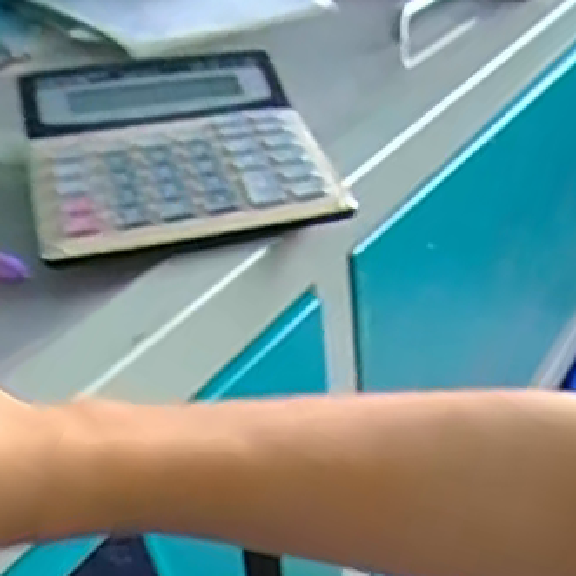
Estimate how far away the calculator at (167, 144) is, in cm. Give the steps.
Edges: (31, 205), (331, 160)
Actual size ≈ 16.0 cm
Size in pixels = √((331 - 31)² + (205 - 160)²) = 303 px
Focal length ≈ 1000 px
Depth = focal length × actual size / size in pixels = 1000 × 16.0 / 303 = 52.8 cm
